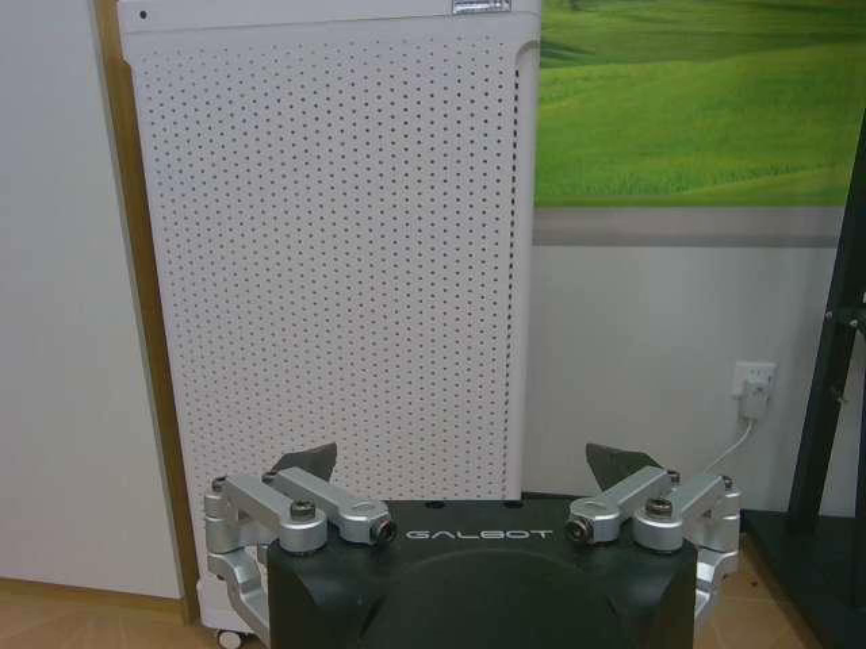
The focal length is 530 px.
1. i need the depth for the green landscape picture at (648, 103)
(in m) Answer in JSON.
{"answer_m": 1.082}
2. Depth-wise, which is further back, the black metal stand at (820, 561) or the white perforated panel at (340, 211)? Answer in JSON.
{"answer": "black metal stand"}
